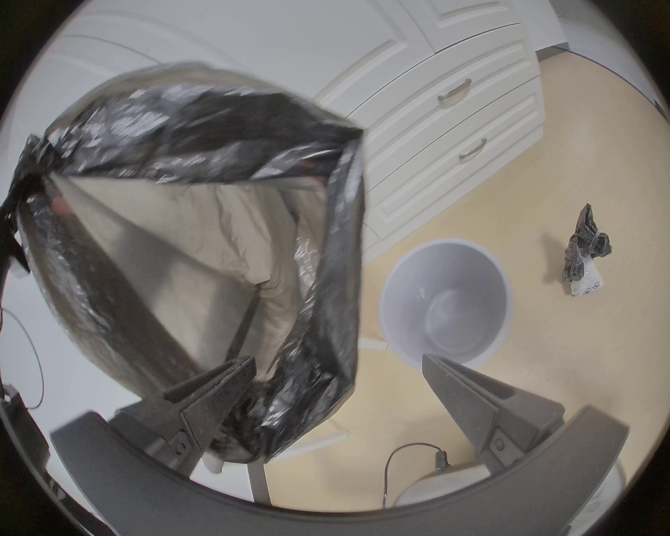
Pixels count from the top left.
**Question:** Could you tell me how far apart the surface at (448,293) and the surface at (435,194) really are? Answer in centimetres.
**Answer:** 30.6 cm

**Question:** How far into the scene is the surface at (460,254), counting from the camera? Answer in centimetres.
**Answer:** 29.6 cm

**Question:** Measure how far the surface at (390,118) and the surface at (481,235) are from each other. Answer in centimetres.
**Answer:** 41.5 cm

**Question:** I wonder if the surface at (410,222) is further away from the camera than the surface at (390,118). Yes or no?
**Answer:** yes

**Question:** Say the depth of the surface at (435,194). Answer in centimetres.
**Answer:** 49.7 cm

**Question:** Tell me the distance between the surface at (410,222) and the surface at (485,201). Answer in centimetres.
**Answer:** 26.9 cm

